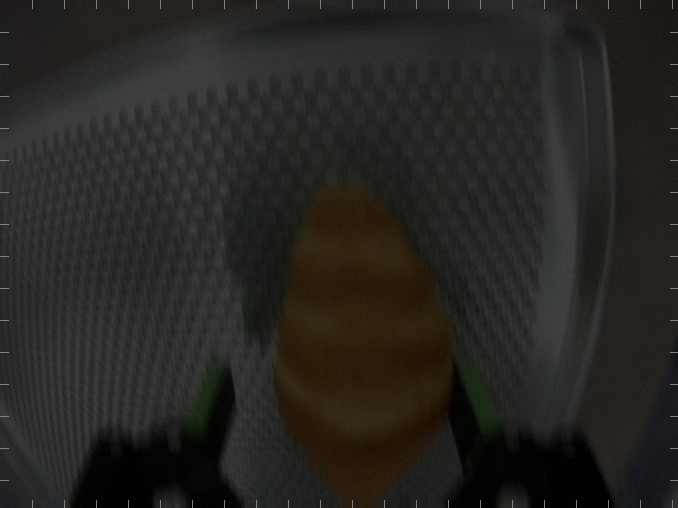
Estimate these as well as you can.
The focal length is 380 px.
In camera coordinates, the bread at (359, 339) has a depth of 11.4cm.
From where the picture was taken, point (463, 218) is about 14.7cm away.
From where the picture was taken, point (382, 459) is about 12.1cm away.
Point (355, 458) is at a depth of 12.0cm.
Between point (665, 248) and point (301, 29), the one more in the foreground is point (301, 29).
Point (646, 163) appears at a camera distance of 13.4cm.
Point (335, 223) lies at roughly 11.7cm from the camera.
